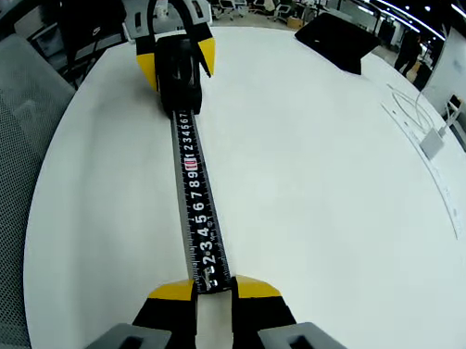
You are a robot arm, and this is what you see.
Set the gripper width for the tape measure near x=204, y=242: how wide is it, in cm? Probably around 2.2 cm.
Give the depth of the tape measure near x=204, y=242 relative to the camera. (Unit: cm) Estimated at 13.2 cm.
